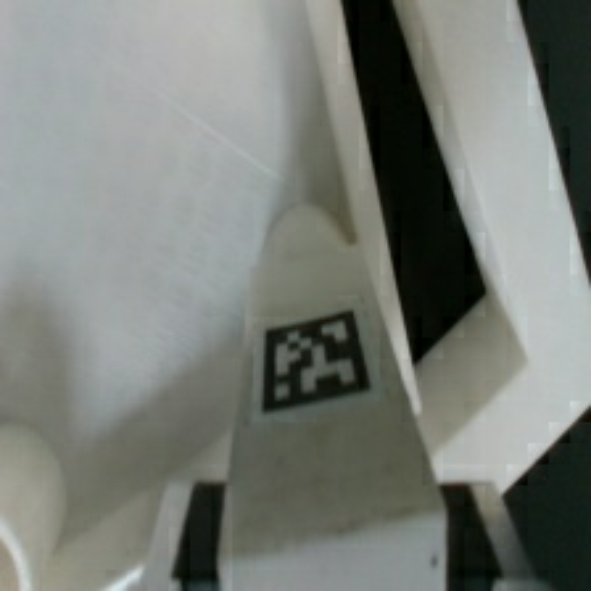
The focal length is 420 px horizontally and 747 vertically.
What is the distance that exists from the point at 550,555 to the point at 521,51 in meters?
0.129

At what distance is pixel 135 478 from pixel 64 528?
29 millimetres

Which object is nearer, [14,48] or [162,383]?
[14,48]

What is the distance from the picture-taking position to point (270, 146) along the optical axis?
137 millimetres

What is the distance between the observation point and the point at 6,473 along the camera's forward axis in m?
0.134

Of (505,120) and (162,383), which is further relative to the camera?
(162,383)

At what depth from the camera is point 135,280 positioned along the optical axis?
0.481ft

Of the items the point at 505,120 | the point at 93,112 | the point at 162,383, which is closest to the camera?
the point at 505,120

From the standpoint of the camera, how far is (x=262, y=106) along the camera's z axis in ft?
0.442

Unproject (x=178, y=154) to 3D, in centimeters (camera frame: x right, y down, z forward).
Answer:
(-4.0, -2.5, 13.8)

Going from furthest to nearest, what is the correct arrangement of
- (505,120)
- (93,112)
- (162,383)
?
1. (162,383)
2. (93,112)
3. (505,120)

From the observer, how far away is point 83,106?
0.439 ft

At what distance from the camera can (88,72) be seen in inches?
5.19

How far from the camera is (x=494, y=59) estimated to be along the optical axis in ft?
0.352

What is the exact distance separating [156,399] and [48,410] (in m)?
0.040

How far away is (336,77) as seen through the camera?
0.406 feet

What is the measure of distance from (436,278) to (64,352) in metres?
0.135

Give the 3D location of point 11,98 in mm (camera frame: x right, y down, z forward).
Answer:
(-91, -34, 132)

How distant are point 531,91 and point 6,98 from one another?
0.155m

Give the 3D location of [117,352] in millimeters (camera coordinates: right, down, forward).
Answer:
(-66, 13, 152)

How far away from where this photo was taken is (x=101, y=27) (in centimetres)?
12.9

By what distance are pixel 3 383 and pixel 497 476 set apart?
0.572 ft

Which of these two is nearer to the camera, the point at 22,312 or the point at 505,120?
the point at 505,120
